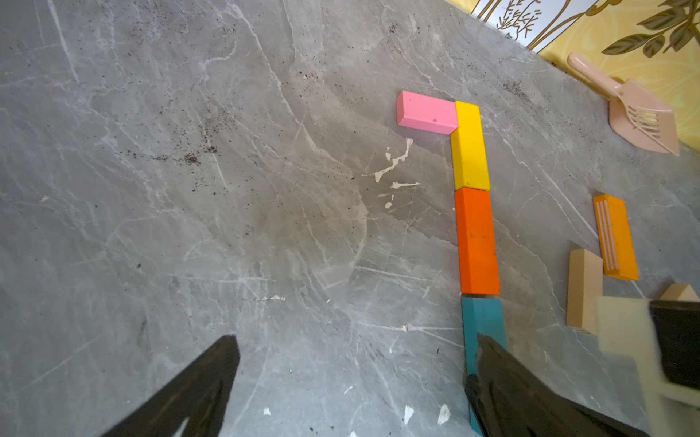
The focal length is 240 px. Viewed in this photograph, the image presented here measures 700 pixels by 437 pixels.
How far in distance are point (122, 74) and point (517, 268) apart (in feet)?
1.217

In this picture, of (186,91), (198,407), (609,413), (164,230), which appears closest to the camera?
(198,407)

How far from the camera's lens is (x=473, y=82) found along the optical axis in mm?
293

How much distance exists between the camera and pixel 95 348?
142 millimetres

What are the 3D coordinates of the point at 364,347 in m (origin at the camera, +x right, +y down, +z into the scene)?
(0.009, 0.094, 0.181)

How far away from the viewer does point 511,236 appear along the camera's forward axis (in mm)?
246

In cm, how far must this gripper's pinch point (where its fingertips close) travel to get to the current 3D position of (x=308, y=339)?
9.0

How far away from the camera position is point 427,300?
0.669ft

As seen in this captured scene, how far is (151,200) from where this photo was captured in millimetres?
169

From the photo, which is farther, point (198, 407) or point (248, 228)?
point (248, 228)

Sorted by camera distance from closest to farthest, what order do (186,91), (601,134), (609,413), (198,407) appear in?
(198,407) → (186,91) → (609,413) → (601,134)

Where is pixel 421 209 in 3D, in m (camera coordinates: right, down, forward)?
(0.064, -0.002, 0.226)

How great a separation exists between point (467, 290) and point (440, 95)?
195 millimetres

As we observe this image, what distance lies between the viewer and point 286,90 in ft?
0.725

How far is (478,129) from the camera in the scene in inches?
9.96

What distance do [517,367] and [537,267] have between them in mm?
219

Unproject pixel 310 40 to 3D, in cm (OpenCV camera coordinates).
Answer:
(-4.1, -16.0, 24.3)

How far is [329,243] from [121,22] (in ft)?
0.772

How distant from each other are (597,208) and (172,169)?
1.428 feet

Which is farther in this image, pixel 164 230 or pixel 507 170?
pixel 507 170

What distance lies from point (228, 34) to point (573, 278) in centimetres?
39.8

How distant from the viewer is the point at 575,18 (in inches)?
13.07

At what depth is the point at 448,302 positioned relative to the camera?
0.685 ft

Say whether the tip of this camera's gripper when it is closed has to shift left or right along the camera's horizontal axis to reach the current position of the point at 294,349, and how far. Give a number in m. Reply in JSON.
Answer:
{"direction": "left", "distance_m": 0.040}

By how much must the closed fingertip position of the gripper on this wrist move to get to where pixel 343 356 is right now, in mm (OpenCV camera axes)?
(-6, 47, 80)

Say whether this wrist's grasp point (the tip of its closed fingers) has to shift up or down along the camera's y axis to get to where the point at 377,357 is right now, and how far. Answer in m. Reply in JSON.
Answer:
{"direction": "down", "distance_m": 0.051}
